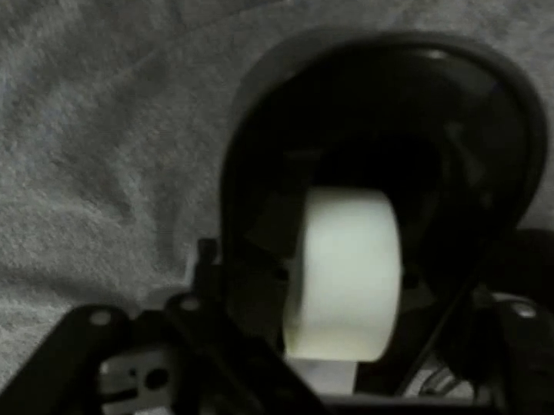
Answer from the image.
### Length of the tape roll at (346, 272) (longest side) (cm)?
Maybe 3.9 centimetres.

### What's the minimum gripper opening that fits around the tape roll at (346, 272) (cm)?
Maybe 2.3 centimetres.

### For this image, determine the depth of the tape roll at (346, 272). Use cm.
11.6 centimetres.

